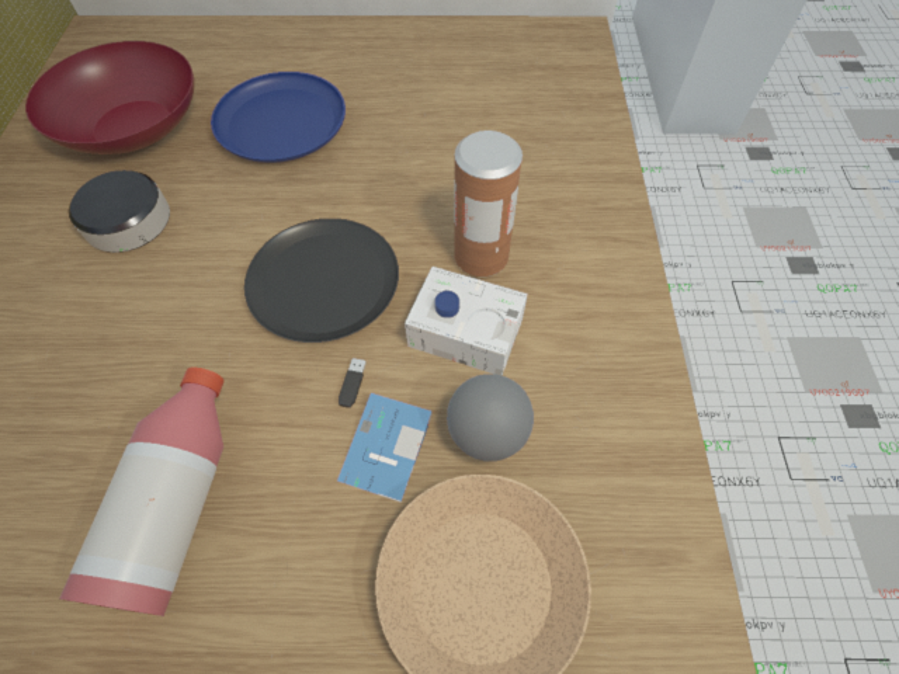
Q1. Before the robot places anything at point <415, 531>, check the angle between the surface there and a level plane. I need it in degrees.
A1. 51 degrees

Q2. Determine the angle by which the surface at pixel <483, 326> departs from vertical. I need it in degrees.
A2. 90 degrees

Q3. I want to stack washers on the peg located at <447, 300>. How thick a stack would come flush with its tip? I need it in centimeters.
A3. 1.1 cm

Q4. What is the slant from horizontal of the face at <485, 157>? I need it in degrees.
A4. 0 degrees

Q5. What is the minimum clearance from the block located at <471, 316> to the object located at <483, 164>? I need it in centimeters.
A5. 2.7 cm

